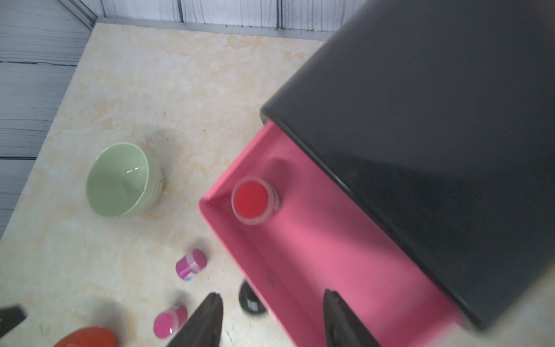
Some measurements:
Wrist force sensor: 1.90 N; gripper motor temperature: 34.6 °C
Depth of the spot at pixel (244, 184) from the viewer, in cm? Round it. -> 16
Pick the farther one: the spot at pixel (315, 122) or the open drawer at (330, 255). -> open drawer at (330, 255)
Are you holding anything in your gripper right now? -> No, the dark gripper fingers at the bottom of the view are apart with nothing between them.
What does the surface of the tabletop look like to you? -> It has a pale beige finish with a faint, mottled pattern.
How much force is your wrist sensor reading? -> My wrist force sensor reads 1.90 N.
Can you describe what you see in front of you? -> A pink drawer sticks out from under a large black surface, and a small round object with a red top sits inside it. On the pale tabletop to the left are a light green cup, two small pink and purple cylindrical objects, a small black object and part of an orange-red object. Grey panels border the table at the top and left.
